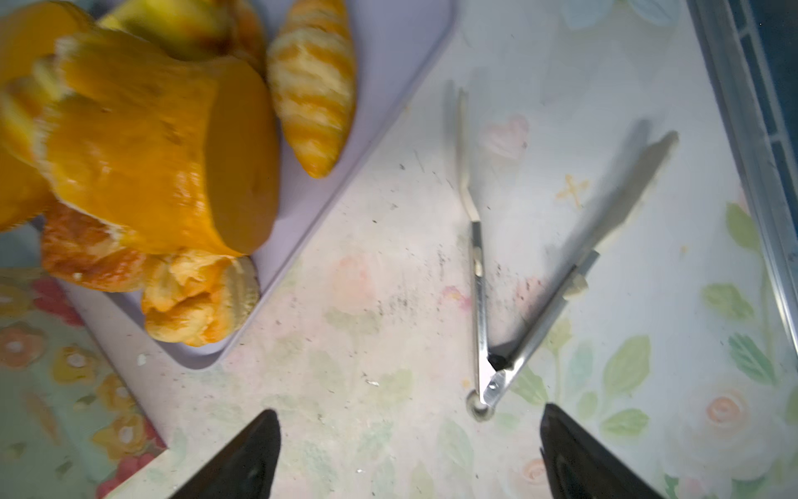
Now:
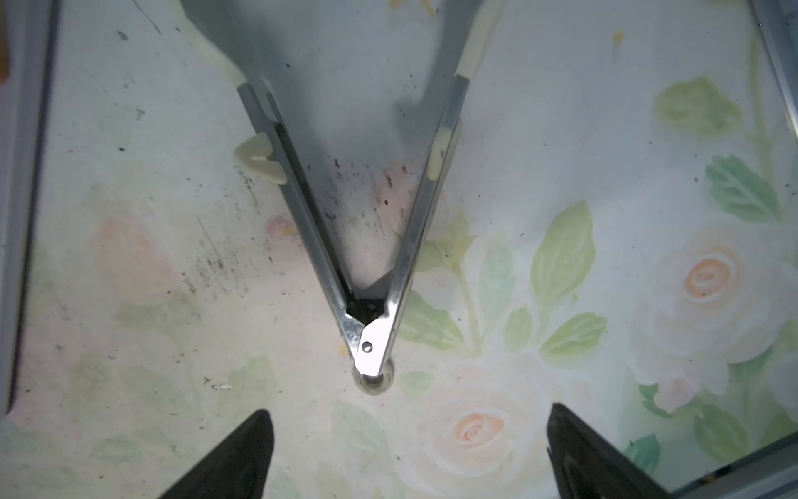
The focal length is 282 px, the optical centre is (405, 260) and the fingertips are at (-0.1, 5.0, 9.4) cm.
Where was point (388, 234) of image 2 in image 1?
[517, 317]
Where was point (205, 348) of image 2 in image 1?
[373, 353]
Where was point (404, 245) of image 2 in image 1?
[534, 329]
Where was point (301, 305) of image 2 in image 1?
[447, 345]
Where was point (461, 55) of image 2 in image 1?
[599, 242]
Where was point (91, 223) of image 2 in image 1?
[337, 255]
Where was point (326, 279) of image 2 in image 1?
[479, 335]
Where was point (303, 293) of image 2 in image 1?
[451, 337]
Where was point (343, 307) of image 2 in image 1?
[485, 356]
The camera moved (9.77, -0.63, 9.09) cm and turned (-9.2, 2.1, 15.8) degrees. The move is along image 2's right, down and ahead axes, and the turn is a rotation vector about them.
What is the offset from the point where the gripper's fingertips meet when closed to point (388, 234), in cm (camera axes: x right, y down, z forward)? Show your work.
In image 1: (517, 317)
Lens distortion: small
Corrected for the turn = (517, 317) rotated by (9.2, -2.1, -15.8) degrees = (509, 241)
Parallax in x = 509 - 388 = 121 px
Pixels from centre = 509 - 405 = 104 px
Depth = (focal length × move right - pixels from centre × move ahead) / parallax = (282 × 9.77 - 104 × 9.09) / 121 = (2755.14 - 945.36) / 121 = 1809.78 / 121 = 15.0 cm
Right of the camera = (x - centre x) × depth / focal length = (388 - 405) × 15.0 / 282 = -0.9 cm
Down from the camera = (y - centre y) × depth / focal length = (234 - 260) × 15.0 / 282 = -1.4 cm
From the fingertips = (right, down, depth) - fingertips = (-0.9, -1.4, 15.0) - (-0.1, 5.0, 9.4) = (-0.8, -6.4, 5.6) cm
Between the fingers? no
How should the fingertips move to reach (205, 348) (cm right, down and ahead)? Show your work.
In image 1: (373, 353)
Lens distortion: small
Corrected for the turn = (373, 353) rotated by (9.2, -2.1, -15.8) degrees = (384, 312)
Parallax in x = 384 - 205 = 179 px
Pixels from centre = 384 - 405 = -21 px
Depth = (focal length × move right - pixels from centre × move ahead) / parallax = (282 × 9.77 - (-21) × 9.09) / 179 = (2755.14 - (-190.89)) / 179 = 2946.03 / 179 = 16.5 cm
Right of the camera ≈ -11.8 cm
Down from the camera ≈ 4.8 cm
From the fingertips = (right, down, depth) - fingertips = (-11.8, 4.8, 16.5) - (-0.1, 5.0, 9.4) = (-11.7, -0.2, 7.1) cm
Between the fingers? no
